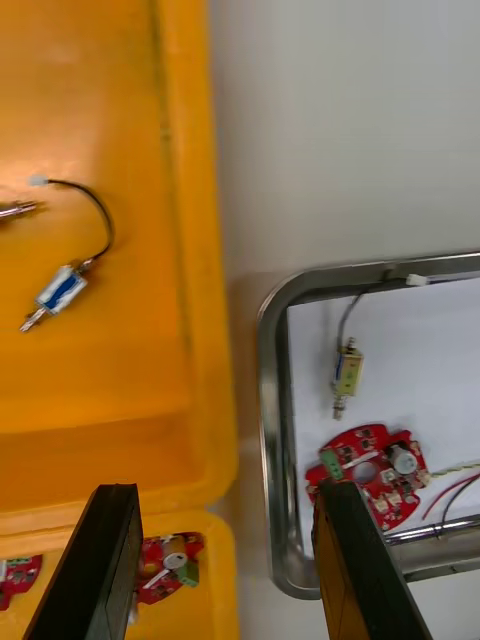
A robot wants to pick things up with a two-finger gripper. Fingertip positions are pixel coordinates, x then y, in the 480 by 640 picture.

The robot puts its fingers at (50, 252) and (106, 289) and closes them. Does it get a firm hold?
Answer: Yes

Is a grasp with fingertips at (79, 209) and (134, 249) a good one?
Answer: No

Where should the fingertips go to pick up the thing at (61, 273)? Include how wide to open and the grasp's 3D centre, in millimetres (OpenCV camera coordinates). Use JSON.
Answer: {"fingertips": [[48, 255], [100, 298]], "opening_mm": 37, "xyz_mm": [-90, -19, 228]}

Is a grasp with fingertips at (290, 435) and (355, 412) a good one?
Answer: No

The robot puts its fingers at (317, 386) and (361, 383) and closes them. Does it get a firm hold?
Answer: Yes

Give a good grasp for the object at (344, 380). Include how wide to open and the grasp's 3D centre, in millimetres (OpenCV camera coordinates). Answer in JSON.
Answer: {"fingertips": [[314, 384], [362, 385]], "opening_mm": 35, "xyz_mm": [75, 52, 273]}

